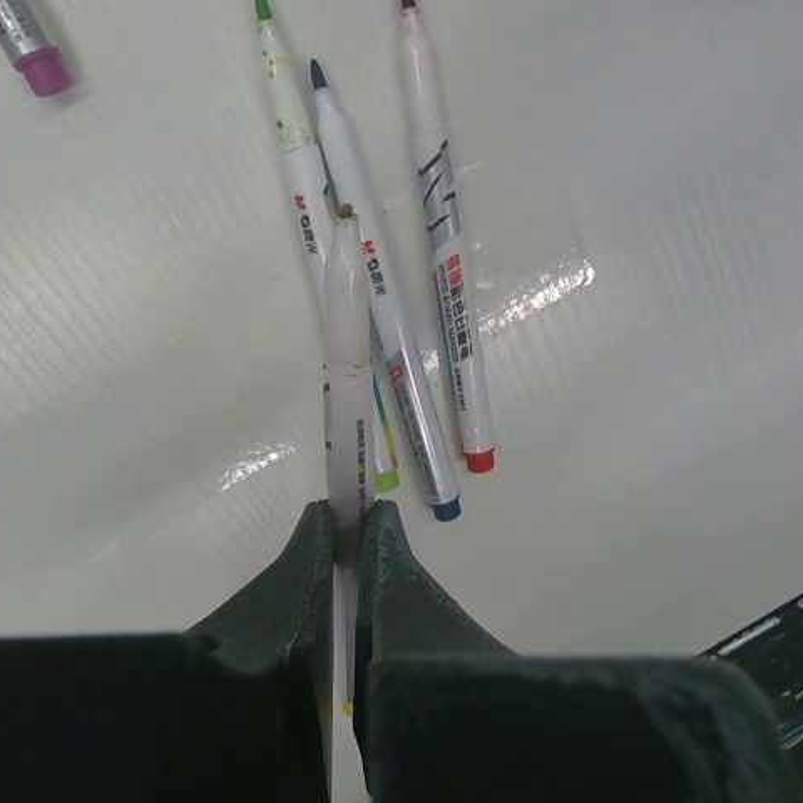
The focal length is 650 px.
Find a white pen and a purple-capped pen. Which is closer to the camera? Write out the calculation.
White pen: pixel (337, 134), depth ≈ 16.7 cm
Purple-capped pen: pixel (27, 46), depth ≈ 14.1 cm
Depths: 14.1 < 16.7
Answer: purple-capped pen
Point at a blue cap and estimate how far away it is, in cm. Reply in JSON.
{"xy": [447, 511], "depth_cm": 20.8}
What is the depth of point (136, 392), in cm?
18.0
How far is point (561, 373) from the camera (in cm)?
20.7
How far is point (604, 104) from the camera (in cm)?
18.2
